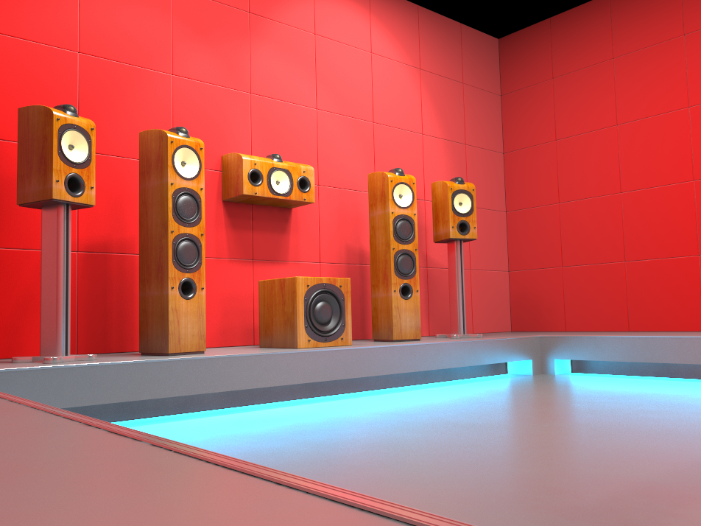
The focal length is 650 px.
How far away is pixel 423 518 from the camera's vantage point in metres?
0.46

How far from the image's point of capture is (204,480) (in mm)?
595

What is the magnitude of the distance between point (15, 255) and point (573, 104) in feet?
13.3

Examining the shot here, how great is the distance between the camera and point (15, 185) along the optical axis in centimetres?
301

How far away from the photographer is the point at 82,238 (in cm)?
319

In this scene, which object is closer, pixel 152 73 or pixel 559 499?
pixel 559 499

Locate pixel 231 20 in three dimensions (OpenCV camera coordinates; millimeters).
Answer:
(-703, -1429, 3865)

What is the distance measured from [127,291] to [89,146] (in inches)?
34.2

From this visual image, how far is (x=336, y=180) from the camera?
4.29m

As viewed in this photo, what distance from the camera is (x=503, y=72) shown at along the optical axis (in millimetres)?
5572

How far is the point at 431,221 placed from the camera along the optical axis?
16.0 feet

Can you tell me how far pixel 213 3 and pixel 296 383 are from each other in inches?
89.4

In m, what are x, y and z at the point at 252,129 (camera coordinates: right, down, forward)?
(-0.58, -0.80, 3.90)

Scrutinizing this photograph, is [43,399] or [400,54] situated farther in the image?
[400,54]

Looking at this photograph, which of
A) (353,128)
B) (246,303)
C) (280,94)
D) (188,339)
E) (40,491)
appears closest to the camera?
(40,491)

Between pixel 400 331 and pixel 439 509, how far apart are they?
8.23 ft

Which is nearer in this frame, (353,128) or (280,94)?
(280,94)

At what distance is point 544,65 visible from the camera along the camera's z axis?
5.27 metres

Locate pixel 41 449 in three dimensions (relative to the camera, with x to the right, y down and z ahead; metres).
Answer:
(-0.36, 0.22, 0.76)

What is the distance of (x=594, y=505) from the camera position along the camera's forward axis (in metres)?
1.34

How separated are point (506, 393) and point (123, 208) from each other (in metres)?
2.16

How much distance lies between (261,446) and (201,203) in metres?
1.37

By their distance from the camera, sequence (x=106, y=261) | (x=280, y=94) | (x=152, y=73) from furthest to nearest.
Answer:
(x=280, y=94), (x=152, y=73), (x=106, y=261)
